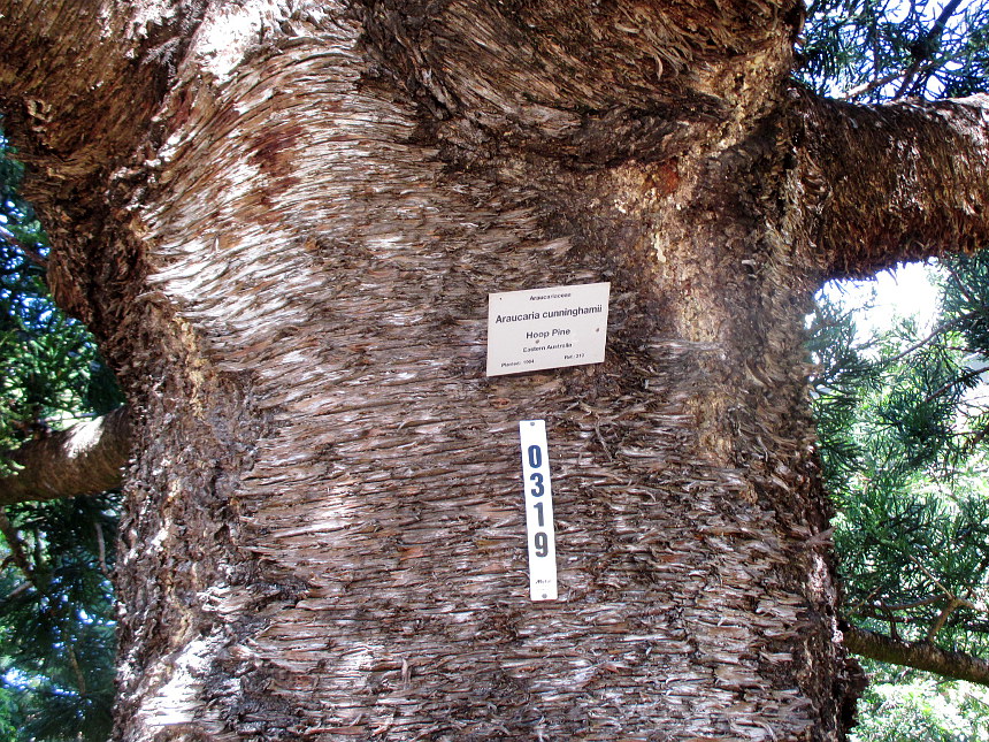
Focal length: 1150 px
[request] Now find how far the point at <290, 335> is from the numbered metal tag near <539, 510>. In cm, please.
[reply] 30.0 cm
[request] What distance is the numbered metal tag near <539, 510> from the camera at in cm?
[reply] 110.2 cm
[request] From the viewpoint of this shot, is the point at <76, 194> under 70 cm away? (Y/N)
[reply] N
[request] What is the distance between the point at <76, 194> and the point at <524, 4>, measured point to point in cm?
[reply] 52.8 cm
